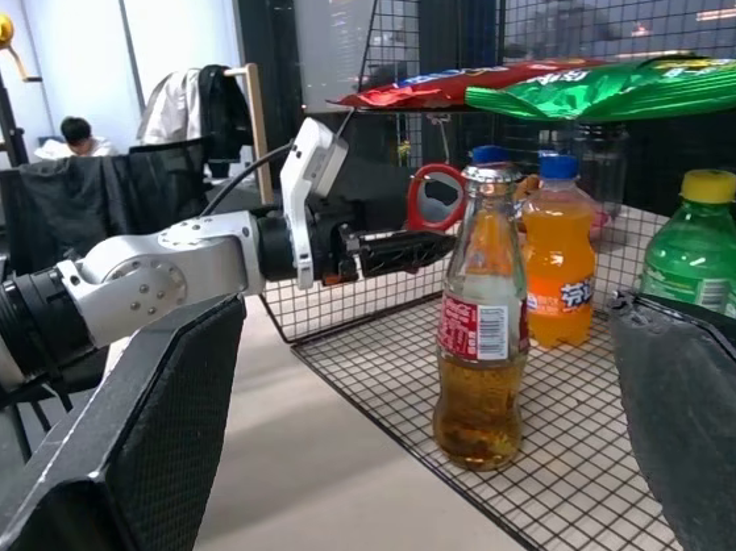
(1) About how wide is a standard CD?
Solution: About 12 cm
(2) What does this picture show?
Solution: A white and black robot arm reaches toward a glass bottle on a wire mesh rack, with other drinks, snack bags and a person in the background.
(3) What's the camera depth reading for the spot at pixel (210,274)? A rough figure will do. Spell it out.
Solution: thirty-four centimetres
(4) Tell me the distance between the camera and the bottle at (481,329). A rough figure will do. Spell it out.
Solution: twenty-nine centimetres
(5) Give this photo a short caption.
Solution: Robot arm beside bottled drinks
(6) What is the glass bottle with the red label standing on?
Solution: It is standing on a black wire mesh surface.
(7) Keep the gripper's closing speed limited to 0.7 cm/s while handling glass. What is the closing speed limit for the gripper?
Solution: 0.7 cm/s
